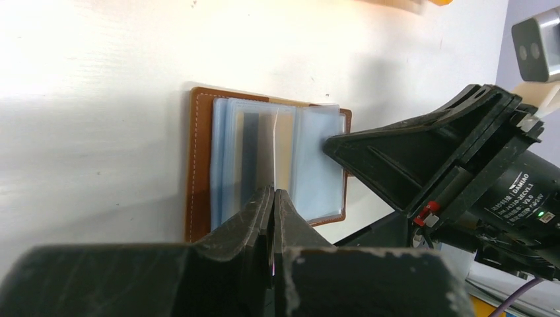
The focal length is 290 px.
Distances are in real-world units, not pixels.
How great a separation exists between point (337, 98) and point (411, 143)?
0.08m

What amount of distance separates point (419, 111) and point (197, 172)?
0.31 meters

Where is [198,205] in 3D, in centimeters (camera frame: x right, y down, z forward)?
(-5.2, 2.7, 17.5)

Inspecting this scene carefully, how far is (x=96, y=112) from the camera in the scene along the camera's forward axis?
13.3 centimetres

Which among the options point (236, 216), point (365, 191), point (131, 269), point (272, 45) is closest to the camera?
point (131, 269)

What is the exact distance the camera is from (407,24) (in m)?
0.31

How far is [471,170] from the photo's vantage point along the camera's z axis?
0.18 m

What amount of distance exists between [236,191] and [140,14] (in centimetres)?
11.1

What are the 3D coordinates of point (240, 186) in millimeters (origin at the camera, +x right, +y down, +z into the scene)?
(-29, 16, 189)

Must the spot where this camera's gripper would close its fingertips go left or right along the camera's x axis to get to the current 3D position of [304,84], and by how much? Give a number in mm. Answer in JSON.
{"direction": "right", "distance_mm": 21}

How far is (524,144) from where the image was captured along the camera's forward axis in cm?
16.4

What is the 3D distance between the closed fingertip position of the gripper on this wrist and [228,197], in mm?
47

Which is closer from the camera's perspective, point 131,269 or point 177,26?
point 131,269

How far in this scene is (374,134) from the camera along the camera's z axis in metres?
0.21

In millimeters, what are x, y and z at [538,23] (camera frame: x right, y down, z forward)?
(160, -87, 179)

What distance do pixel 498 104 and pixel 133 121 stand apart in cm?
20.6

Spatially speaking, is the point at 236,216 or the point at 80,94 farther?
the point at 80,94

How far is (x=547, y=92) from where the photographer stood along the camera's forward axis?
0.575 ft

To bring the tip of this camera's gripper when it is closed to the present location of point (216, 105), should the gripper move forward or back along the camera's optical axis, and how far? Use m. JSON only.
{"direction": "forward", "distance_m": 0.021}

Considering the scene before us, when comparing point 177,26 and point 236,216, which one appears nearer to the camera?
point 236,216

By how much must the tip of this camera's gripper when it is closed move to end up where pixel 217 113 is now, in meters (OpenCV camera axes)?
(-0.035, -0.045, 0.022)

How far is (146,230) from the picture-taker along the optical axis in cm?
15.8

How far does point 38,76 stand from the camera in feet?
0.38

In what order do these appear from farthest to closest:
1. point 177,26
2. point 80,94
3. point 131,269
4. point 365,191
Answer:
point 365,191 > point 177,26 > point 80,94 > point 131,269

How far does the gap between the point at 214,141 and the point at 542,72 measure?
8.43 inches

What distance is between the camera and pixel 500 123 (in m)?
0.17

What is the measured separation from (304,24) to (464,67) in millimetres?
362
